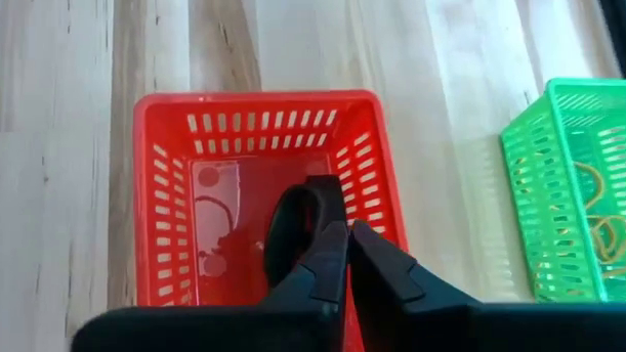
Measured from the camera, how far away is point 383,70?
24.0cm

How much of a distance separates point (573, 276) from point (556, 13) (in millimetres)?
237

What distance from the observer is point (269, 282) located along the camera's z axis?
167 millimetres

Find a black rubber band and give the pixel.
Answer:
(280, 234)

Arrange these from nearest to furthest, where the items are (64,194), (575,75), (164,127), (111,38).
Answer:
(164,127), (64,194), (111,38), (575,75)

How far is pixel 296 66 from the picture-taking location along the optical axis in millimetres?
226

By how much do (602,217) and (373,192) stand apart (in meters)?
0.20

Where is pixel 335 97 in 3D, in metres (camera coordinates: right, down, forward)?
(0.011, -0.038, 0.162)

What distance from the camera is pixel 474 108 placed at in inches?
9.79

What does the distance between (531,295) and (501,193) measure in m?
0.07

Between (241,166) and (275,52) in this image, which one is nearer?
(241,166)

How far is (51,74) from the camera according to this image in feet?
0.63

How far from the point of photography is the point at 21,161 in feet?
0.59

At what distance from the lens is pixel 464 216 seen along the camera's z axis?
227 millimetres

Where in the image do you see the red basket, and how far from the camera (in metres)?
(154,199), 0.143 metres

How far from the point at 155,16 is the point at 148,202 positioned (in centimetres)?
14.0

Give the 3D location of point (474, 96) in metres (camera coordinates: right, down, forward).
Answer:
(0.124, -0.061, 0.251)

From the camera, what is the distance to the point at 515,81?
263mm

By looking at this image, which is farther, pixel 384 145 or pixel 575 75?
pixel 575 75
